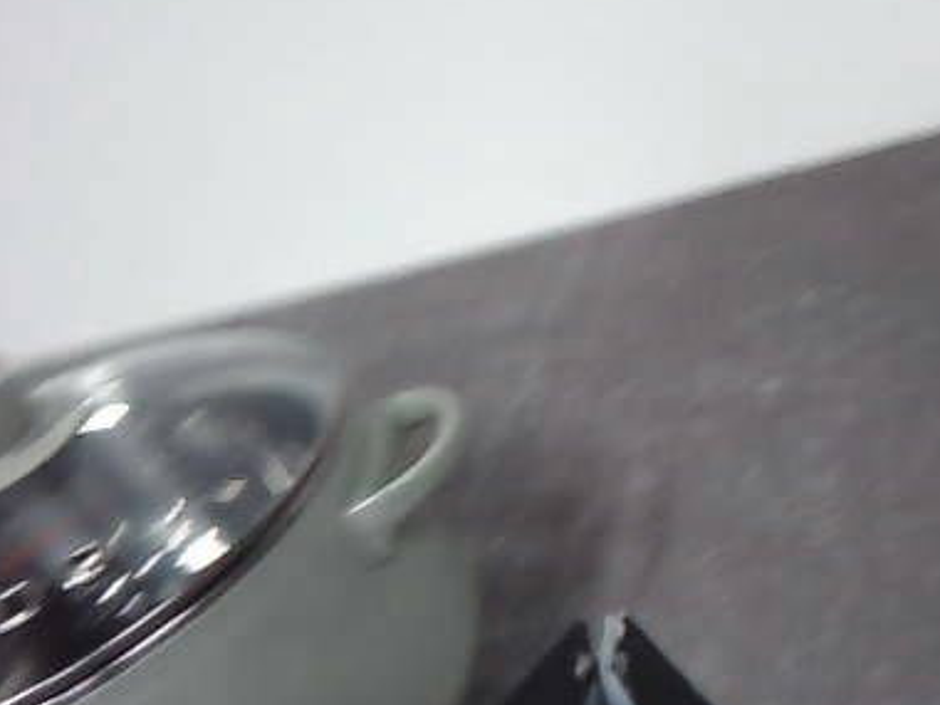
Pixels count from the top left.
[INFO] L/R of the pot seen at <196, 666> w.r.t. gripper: left
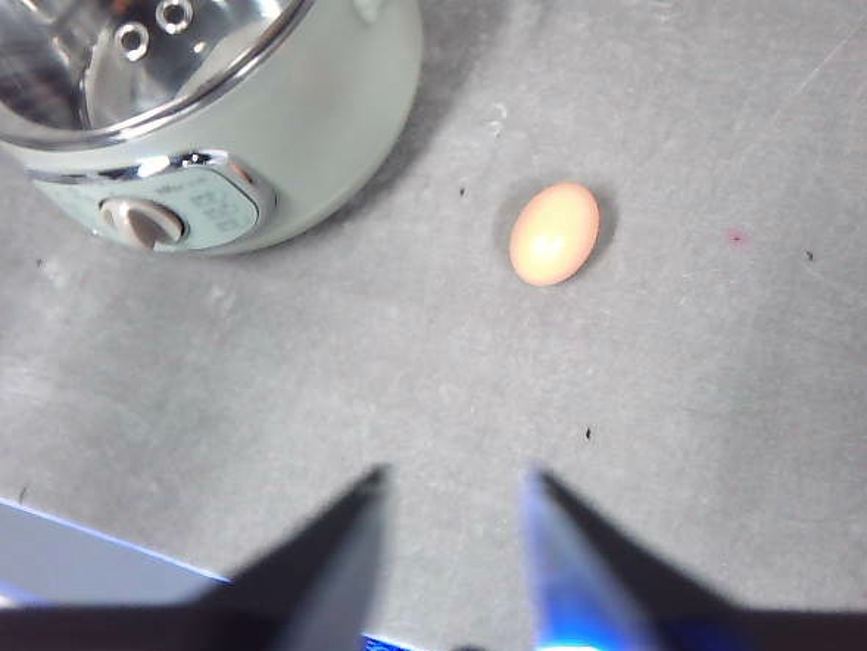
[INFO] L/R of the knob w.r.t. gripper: left
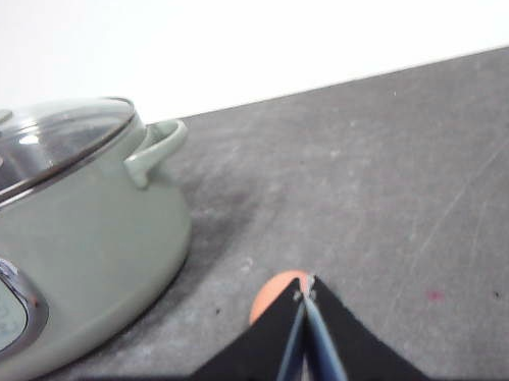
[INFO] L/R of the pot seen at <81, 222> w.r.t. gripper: left
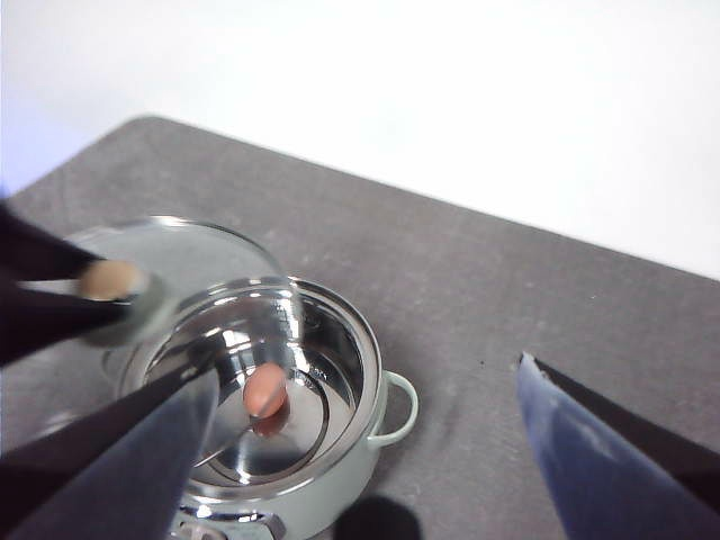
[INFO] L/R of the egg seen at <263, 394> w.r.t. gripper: left
